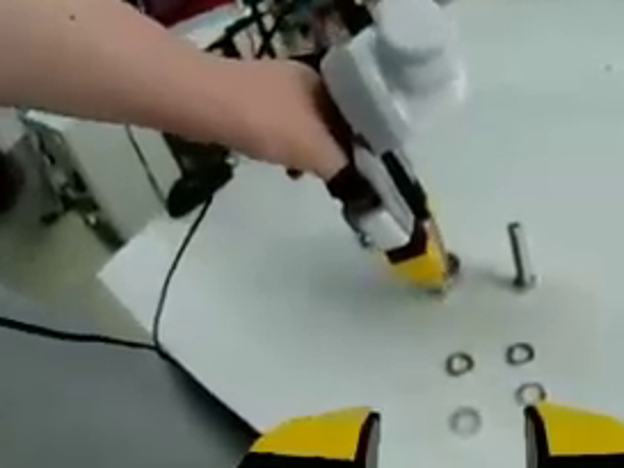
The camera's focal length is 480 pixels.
> Distance between the point at (314,170) and the point at (21,277) please
A. 6017 millimetres
B. 3290 millimetres
C. 1799 millimetres
B
> Find the distance between the stud at (520,254) and the point at (337,144).
A. 149 millimetres
B. 75 millimetres
C. 294 millimetres
D. 38 millimetres
A
> Camera-to-stud at (520,254) range?
A. 681 millimetres
B. 312 millimetres
B
> Nearer to camera: the point at (556,10), or the washers at (460,364)?
A. the washers at (460,364)
B. the point at (556,10)
A
> Where along the depth axis is the point at (378,192), counting from the camera?
A. 130 millimetres
B. 284 millimetres
B
> The point at (337,144) and the point at (21,277): which is further from the camera?
A. the point at (337,144)
B. the point at (21,277)
B
> Q: distance between the washers at (460,364) and the point at (556,10)?
A. 201 millimetres
B. 1512 millimetres
C. 394 millimetres
D. 772 millimetres
D
> what is distance of the point at (497,325) to the camera
A. 318 millimetres
B. 197 millimetres
C. 122 millimetres
D. 76 millimetres
A
